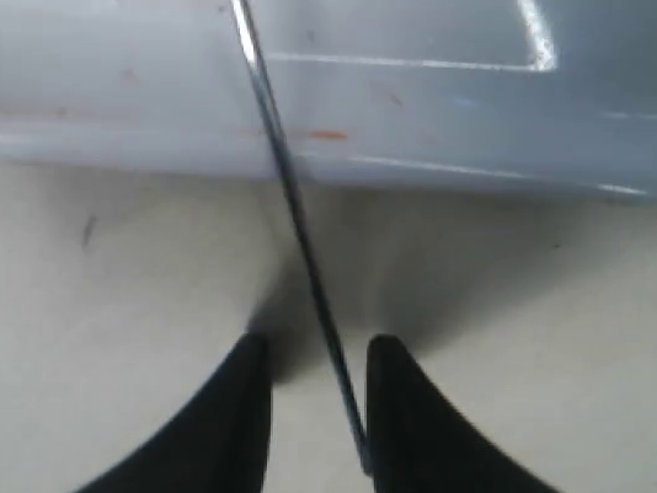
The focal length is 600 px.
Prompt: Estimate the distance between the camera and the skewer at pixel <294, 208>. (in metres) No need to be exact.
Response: Around 0.11 m.

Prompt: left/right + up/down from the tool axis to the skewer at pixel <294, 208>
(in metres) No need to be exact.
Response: Left 0.01 m / up 0.03 m.

